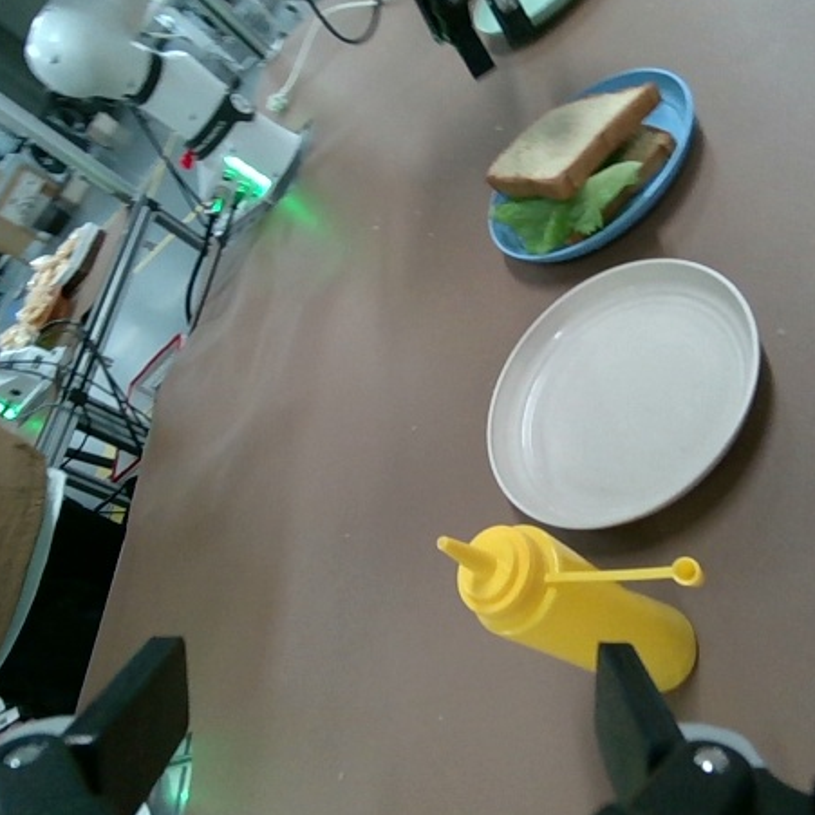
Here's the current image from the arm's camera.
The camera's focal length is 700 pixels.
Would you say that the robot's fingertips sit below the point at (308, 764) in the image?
No.
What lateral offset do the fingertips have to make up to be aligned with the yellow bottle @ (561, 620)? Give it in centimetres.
5.9 centimetres right.
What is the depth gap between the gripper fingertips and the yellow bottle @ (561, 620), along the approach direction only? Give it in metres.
0.111 metres.
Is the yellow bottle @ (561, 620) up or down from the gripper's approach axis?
Down.
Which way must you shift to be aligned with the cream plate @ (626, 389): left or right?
Right.
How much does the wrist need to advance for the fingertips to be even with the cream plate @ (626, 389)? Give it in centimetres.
31.3 centimetres.
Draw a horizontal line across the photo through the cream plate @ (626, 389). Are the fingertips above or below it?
Below.
